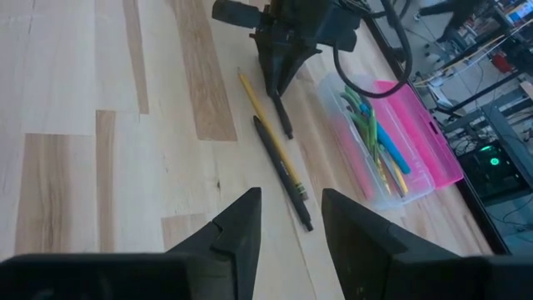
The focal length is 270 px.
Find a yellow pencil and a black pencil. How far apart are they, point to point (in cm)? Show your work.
Yellow pencil: pixel (254, 100), depth ~ 34.0 cm
Black pencil: pixel (301, 208), depth ~ 29.7 cm
Difference in the image plane ~ 13.7 cm
Depth difference = 34.0 - 29.7 = 4.3 cm
Total distance = sqrt(difference in the image plane**2 + depth difference**2) = sqrt(13.7**2 + 4.3**2) = 14.4 cm
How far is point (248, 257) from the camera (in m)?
0.07
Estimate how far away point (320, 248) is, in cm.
29.2
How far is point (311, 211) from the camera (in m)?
0.31
